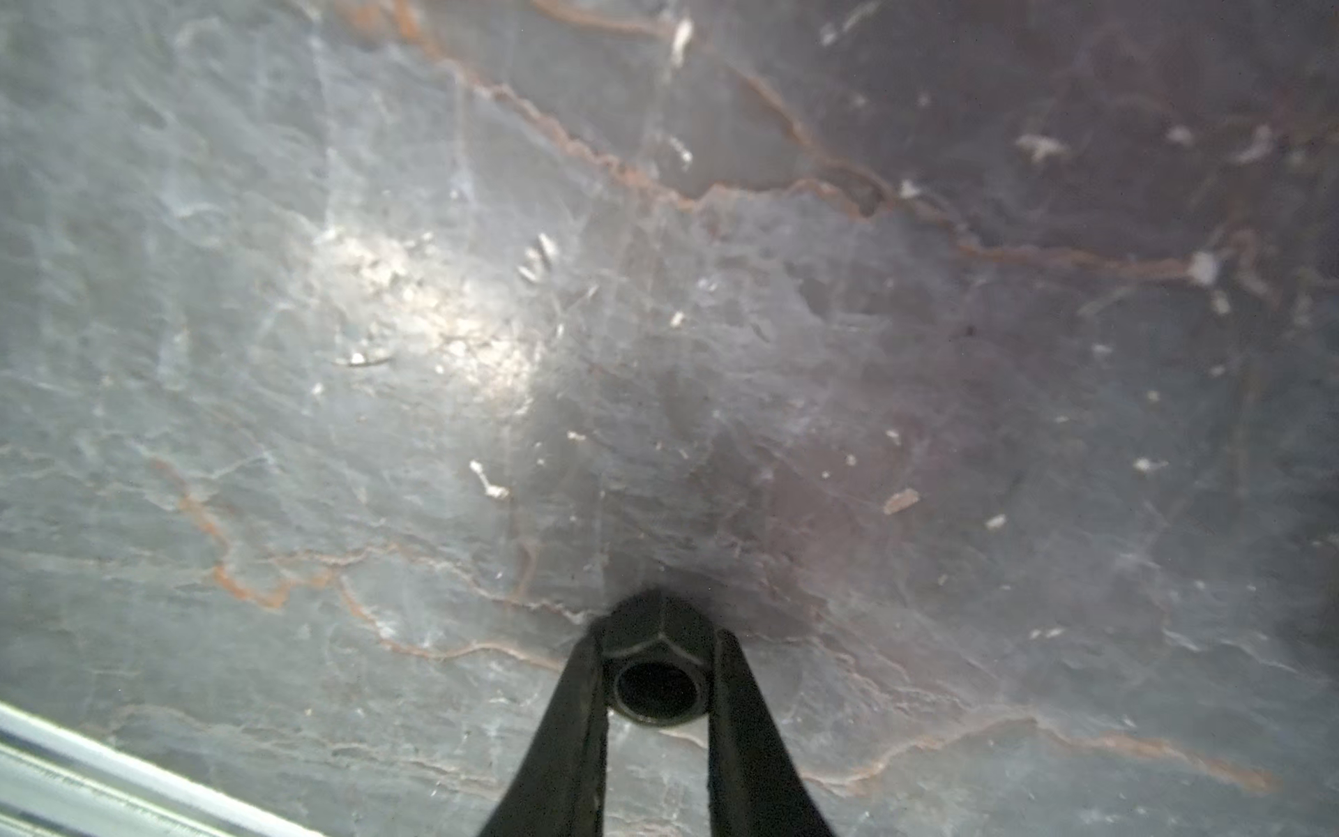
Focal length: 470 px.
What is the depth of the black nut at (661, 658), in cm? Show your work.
Actual span ~ 2.0 cm
Edges: (603, 652), (711, 664)
Span in the image = sqrt((711 - 603)**2 + (664 - 652)**2) = 109 px
Depth = focal length * actual span / span in the image = 470 * 2.0 / 109 = 8.6 cm
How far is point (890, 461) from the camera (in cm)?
8.3
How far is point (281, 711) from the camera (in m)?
0.106
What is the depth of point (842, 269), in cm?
7.1
